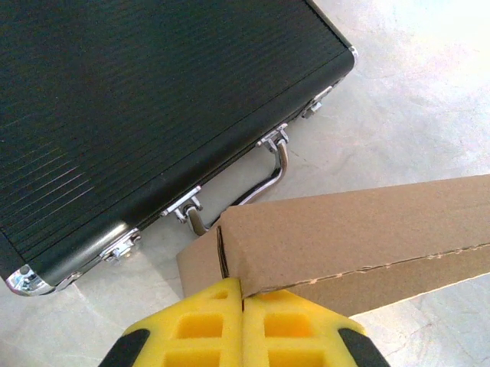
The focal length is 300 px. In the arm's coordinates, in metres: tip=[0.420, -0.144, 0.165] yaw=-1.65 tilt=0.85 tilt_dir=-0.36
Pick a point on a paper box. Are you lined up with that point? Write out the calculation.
Paper box: at (360, 229)
Going straight down, the gripper lands at: (199, 296)
Offset right in the picture ≈ 0.036 m
Offset up in the picture ≈ 0.021 m
Picture right, in the arm's axes = (cos(yaw), sin(yaw)) = (cos(-1.65), sin(-1.65)) = (-0.079, -0.997)
Picture up, in the arm's axes = (-sin(yaw), cos(yaw)) = (0.997, -0.079)
Move = offset right × picture right + offset up × picture up = 0.036 × (-0.079, -0.997) + 0.021 × (0.997, -0.079) = (0.018, -0.038) m
New position = tip + move = (0.420, -0.144) + (0.018, -0.038) = (0.438, -0.182) m
Distance to move = √(0.018² + (-0.038)²) = 0.042 m
Lined up (within 0.02 m)? 0.042 ≥ 0.02, so no
